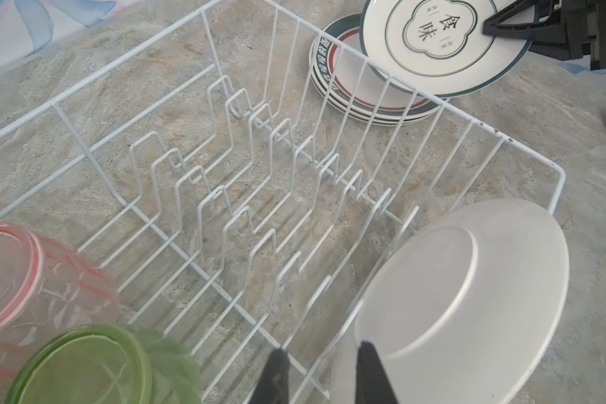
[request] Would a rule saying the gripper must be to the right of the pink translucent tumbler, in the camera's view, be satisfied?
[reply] yes
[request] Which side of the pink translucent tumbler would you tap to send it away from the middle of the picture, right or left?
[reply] right
